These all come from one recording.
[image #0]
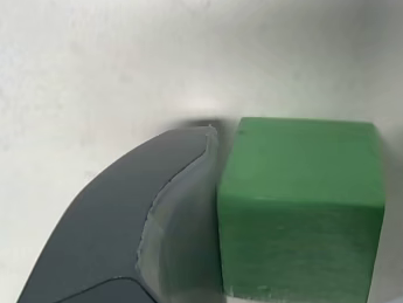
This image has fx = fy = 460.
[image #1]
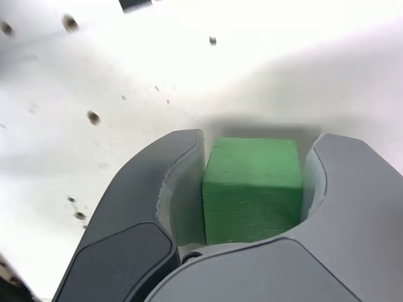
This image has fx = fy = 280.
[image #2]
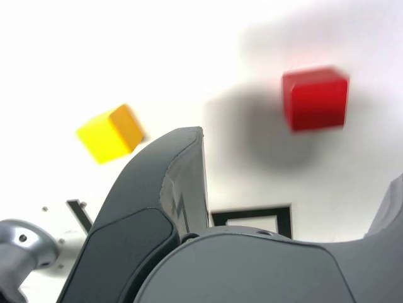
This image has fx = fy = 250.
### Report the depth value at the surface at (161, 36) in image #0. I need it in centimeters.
13.6cm

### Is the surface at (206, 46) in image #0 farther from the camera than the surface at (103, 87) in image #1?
nope

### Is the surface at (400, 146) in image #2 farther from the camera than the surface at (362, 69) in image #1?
yep

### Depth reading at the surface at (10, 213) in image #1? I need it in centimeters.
30.9cm

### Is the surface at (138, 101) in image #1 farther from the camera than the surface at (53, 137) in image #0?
yep

